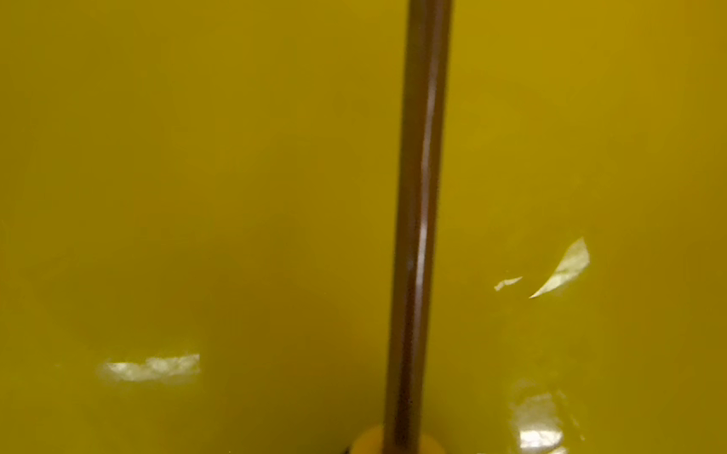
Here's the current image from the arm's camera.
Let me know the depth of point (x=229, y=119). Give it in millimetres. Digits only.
85
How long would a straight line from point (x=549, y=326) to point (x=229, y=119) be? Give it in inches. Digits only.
2.3
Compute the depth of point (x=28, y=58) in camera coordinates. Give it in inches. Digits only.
3.3
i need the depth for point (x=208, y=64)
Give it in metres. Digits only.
0.083
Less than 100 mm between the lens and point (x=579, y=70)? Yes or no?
Yes
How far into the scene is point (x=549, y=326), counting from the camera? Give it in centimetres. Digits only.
9.1
